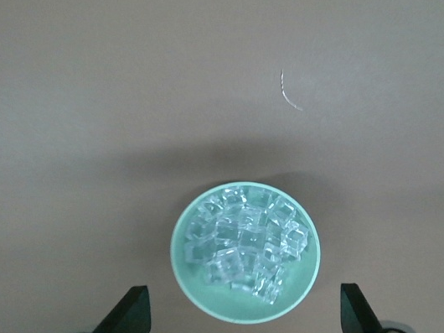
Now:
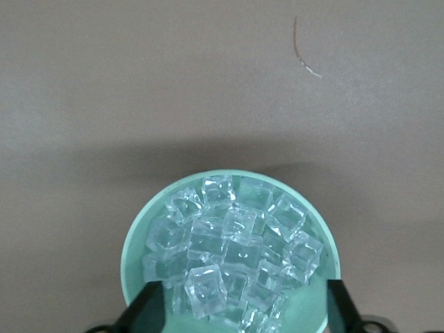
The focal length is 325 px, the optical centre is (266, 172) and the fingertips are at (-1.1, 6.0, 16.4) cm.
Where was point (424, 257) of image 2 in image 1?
[386, 235]
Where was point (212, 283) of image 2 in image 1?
[232, 260]
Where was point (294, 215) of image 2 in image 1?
[287, 210]
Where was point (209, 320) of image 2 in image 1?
[231, 288]
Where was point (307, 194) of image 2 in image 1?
[296, 195]
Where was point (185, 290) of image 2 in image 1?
[214, 266]
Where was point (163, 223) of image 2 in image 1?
[197, 220]
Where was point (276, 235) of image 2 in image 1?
[275, 225]
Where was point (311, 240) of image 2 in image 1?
[300, 227]
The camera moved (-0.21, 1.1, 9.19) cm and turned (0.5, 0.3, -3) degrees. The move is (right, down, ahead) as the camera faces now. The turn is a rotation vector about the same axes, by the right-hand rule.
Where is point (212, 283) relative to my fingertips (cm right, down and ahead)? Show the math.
Same point in image 1: (232, 260)
Lens distortion: small
Without the rotation = (232, 260) rotated by (-0.5, -0.3, 3) degrees = (226, 261)
Disparity in y = 261 - 283 = -22 px
Pixels from centre = 261 - 172 = 89 px
Depth = (focal length * move down - pixels from centre * move ahead) / disparity = (325 * 1.1 - 89 * 9.19) / (-22) = (357.5 - 817.91) / (-22) = -460.41 / (-22) = 20.9 cm
Right of the camera = (x - centre x) * depth / focal length = (212 - 266) * 20.9 / 325 = -3.5 cm
Down from the camera = (y - centre y) * depth / focal length = (283 - 172) * 20.9 / 325 = 7.1 cm
Offset = (right, down, depth) - fingertips = (-3.5, 7.1, 20.9) - (-1.1, 6.0, 16.4) = (-2.4, 1.1, 4.5) cm
Is that point where the fingertips would close? no
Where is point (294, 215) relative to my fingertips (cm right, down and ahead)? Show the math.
Same point in image 1: (287, 210)
Lens distortion: small
Without the rotation = (287, 210) rotated by (-0.5, -0.3, 3) degrees = (283, 214)
Disparity in x = 283 - 294 = -11 px
Pixels from centre = 283 - 266 = 17 px
Depth = (focal length * move right - pixels from centre * move ahead) / disparity = (325 * (-0.21) - 17 * 9.19) / (-11) = (-68.25 - 156.23) / (-11) = -224.48 / (-11) = 20.4 cm
Right of the camera = (x - centre x) * depth / focal length = (294 - 266) * 20.4 / 325 = 1.8 cm
Down from the camera = (y - centre y) * depth / focal length = (215 - 172) * 20.4 / 325 = 2.7 cm
Offset = (right, down, depth) - fingertips = (1.8, 2.7, 20.4) - (-1.1, 6.0, 16.4) = (2.9, -3.3, 4.0) cm
Is that point where the fingertips would close? no
